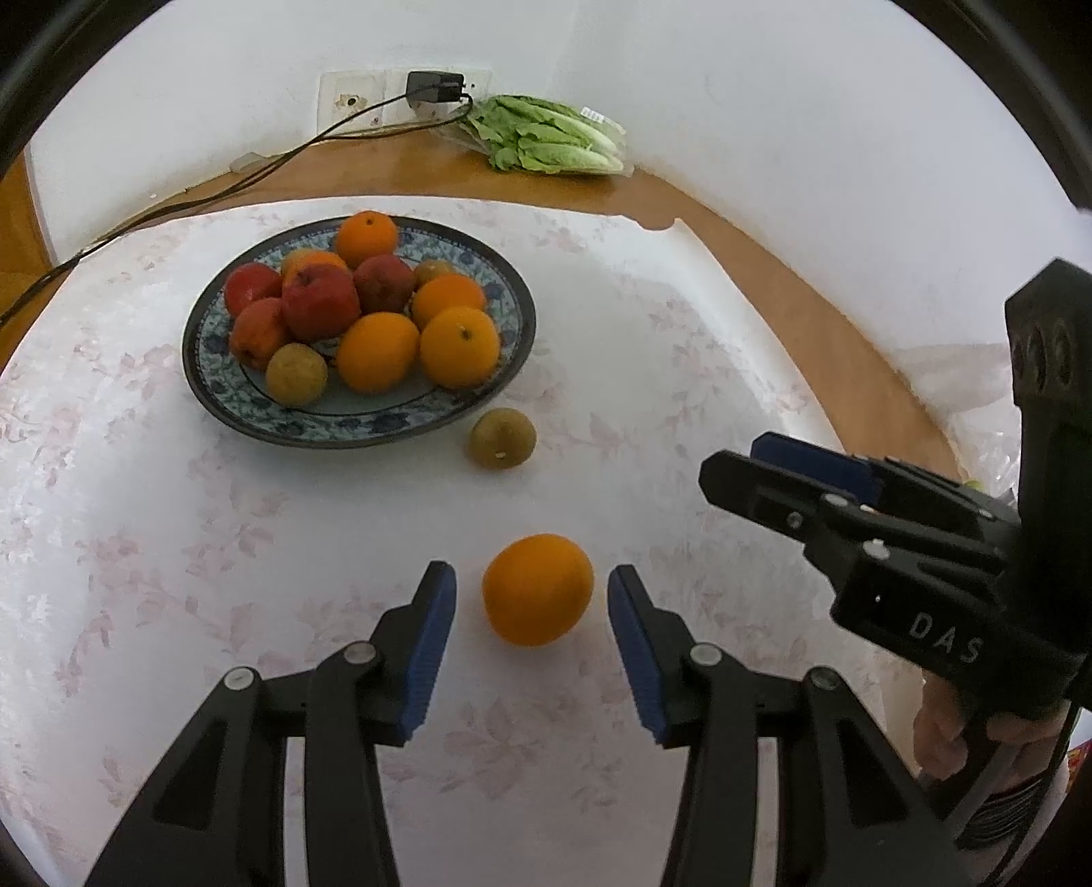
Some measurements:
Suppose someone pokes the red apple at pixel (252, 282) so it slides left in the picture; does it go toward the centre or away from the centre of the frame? away from the centre
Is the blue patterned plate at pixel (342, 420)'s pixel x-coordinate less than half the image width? yes
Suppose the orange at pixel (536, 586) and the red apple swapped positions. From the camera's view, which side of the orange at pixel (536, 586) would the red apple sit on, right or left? right
